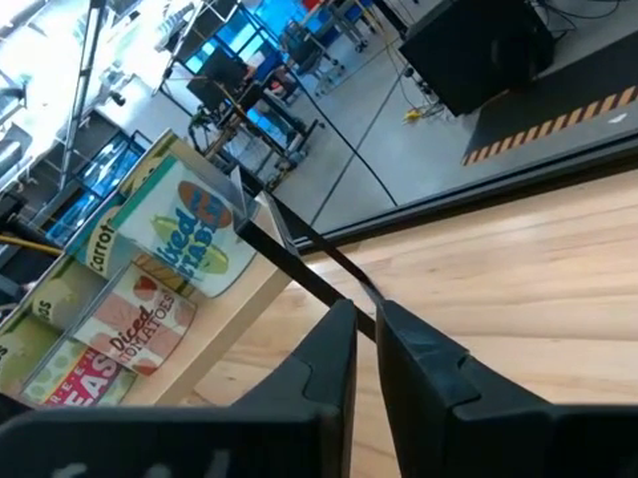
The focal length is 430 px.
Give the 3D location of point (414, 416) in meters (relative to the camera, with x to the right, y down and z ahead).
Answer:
(0.018, 0.033, 0.079)

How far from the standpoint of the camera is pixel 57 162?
4651 mm

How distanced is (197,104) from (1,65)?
185.3 cm

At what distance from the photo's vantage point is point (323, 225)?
3.232 meters

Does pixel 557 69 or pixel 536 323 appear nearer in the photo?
pixel 536 323

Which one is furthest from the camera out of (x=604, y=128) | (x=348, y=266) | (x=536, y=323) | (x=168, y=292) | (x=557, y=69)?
(x=557, y=69)

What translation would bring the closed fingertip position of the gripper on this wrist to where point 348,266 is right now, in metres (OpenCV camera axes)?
(0.020, 0.011, 0.369)

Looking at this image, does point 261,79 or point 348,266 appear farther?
point 261,79

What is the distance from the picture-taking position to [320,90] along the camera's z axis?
537.1cm

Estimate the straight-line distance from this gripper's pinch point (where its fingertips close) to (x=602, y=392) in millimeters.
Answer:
175

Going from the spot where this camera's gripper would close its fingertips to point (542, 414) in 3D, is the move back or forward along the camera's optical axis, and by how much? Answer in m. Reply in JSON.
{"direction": "back", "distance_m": 0.069}

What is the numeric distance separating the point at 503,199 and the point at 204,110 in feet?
15.879

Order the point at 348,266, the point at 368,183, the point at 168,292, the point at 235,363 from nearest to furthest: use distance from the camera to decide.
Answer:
the point at 168,292 < the point at 348,266 < the point at 235,363 < the point at 368,183

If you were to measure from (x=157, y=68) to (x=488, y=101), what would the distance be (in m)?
3.709

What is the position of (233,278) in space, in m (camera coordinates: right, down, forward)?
(-0.057, 0.026, 0.291)

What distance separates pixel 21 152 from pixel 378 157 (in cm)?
378.0

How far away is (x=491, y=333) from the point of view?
287mm

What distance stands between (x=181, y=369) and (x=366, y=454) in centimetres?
14.5

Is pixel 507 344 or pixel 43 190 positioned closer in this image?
pixel 507 344

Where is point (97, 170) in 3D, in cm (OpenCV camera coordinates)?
(-242.1, -74.9, 475.2)

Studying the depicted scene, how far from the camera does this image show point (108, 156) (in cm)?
475.7

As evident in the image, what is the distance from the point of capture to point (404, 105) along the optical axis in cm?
361.6

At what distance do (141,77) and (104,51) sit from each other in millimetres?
428

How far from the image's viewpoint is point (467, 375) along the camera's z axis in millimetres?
66

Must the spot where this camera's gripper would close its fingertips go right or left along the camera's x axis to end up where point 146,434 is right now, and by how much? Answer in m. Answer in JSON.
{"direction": "left", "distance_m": 0.027}

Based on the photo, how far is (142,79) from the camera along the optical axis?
15.453 ft

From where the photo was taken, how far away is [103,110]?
4.668 metres
